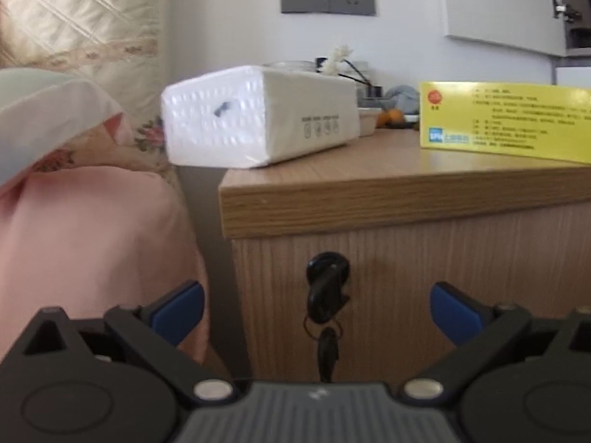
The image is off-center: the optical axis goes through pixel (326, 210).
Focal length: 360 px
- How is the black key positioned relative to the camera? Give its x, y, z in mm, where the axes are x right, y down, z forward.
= (3, 36, 159)
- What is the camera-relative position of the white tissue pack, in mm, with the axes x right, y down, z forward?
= (-33, -45, 188)
